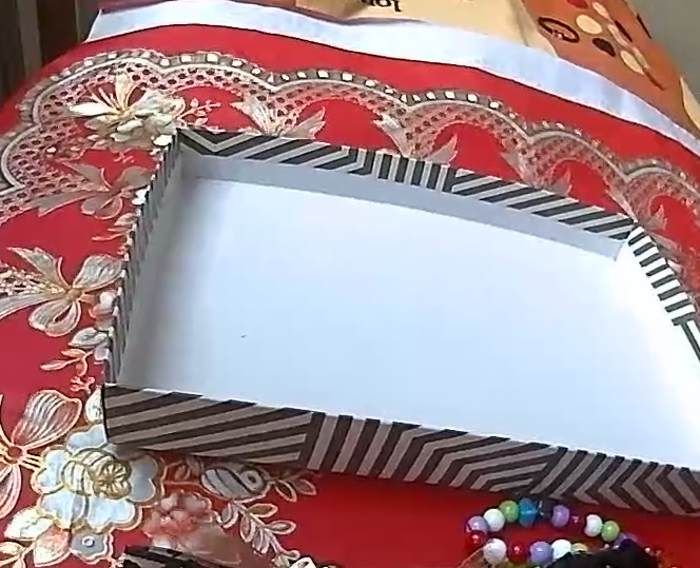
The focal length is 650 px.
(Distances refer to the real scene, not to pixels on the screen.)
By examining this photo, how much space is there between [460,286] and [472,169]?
164mm

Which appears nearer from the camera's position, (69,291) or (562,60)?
(69,291)

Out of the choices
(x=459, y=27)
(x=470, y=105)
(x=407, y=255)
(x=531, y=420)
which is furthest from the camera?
(x=459, y=27)

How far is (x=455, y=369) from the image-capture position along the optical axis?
324mm

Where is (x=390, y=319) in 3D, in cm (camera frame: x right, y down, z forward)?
(2.1, 1.8, 34.2)

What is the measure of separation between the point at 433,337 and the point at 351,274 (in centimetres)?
5.9

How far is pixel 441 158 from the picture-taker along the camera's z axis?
0.511 meters

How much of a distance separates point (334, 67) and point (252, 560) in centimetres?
43.3

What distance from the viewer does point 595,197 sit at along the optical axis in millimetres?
546

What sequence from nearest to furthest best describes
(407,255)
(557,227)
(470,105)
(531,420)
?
1. (531,420)
2. (407,255)
3. (557,227)
4. (470,105)

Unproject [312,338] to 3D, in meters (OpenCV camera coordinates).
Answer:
(-0.018, 0.027, 0.316)

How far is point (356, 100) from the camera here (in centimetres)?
52.0

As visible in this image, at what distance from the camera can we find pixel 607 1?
2.527ft

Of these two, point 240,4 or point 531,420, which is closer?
point 531,420

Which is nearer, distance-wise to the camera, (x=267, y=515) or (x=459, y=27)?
(x=267, y=515)

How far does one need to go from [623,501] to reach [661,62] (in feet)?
2.249

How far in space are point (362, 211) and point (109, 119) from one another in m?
0.208

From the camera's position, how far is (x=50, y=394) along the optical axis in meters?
0.256

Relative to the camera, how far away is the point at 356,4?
600 millimetres

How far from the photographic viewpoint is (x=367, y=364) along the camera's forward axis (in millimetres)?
312

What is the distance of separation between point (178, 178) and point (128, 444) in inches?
7.99

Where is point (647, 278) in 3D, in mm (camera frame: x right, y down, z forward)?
(211, -15, 426)

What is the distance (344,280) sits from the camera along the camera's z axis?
360 millimetres
